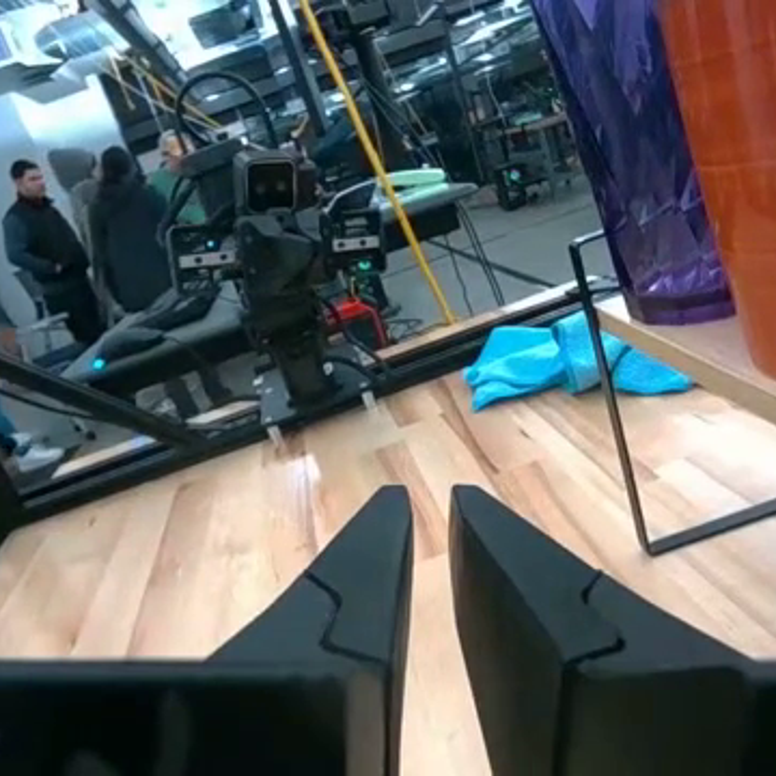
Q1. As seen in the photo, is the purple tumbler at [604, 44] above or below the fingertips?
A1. above

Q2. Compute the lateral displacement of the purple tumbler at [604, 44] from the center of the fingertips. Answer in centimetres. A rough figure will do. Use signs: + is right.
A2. 7

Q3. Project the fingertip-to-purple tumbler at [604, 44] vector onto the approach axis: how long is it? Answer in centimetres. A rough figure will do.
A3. 19

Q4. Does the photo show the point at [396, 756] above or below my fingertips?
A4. below

